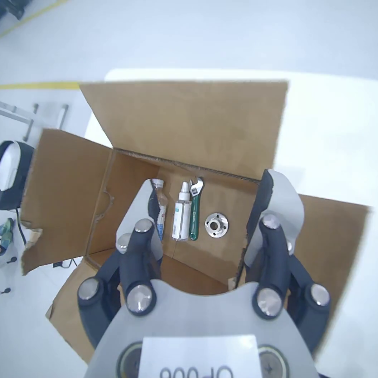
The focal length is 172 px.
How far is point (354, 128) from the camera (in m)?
0.353
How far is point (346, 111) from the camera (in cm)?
36.3
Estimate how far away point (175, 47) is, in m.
1.384
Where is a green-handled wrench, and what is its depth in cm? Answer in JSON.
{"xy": [194, 211], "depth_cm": 42.6}
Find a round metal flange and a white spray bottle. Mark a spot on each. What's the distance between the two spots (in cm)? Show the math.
Round metal flange: pixel (216, 224), depth: about 41.0 cm
White spray bottle: pixel (181, 214), depth: about 40.7 cm
Gap in the image plane: about 8.8 cm
Depth gap = 41.0 - 40.7 = 0.3 cm
Total distance = sqrt(gap in the image plane^2 + depth gap^2) = sqrt(8.8^2 + 0.3^2) = 8.8 cm
